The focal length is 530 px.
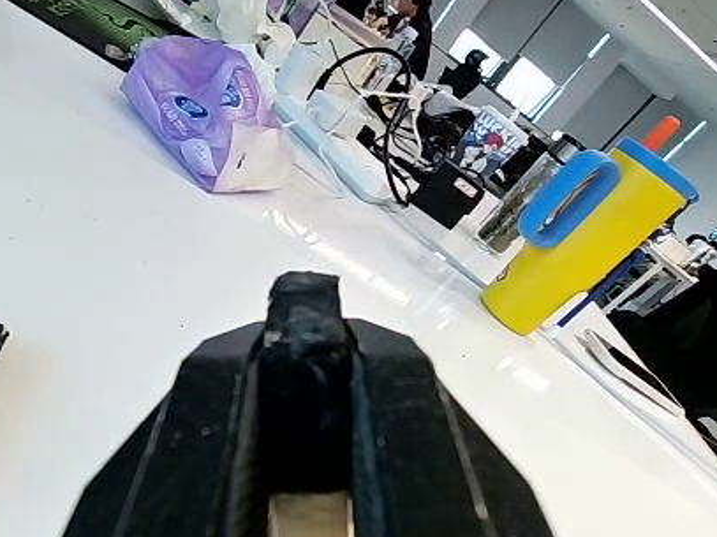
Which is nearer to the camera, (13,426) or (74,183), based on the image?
(13,426)

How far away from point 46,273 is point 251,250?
14.7cm

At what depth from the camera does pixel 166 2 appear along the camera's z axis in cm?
63.2

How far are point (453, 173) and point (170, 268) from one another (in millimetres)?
528

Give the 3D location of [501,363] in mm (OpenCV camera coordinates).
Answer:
(125, 85, 486)

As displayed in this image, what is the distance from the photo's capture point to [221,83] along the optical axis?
15.19 inches

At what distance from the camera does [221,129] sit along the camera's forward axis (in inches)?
14.66

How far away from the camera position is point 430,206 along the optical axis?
0.754 metres

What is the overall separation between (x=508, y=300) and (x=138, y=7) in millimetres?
532

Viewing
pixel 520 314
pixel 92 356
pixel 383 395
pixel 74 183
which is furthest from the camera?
pixel 520 314

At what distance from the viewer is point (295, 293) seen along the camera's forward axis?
95mm

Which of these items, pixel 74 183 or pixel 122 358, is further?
pixel 74 183

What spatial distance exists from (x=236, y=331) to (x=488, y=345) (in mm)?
438

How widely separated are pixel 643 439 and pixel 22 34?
2.197ft

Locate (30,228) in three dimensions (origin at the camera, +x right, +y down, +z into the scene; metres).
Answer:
(-0.148, -0.019, 0.228)

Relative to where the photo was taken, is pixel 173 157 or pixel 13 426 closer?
pixel 13 426

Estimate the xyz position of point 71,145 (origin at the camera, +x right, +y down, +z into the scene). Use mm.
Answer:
(-169, -73, 302)

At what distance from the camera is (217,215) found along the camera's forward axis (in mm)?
355

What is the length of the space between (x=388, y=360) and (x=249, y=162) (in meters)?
0.337

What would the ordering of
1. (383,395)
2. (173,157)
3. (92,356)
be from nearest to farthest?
(383,395)
(92,356)
(173,157)

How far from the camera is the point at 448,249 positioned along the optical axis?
2.188 feet

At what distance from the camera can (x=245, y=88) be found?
387mm

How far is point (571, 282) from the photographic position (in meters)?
0.560
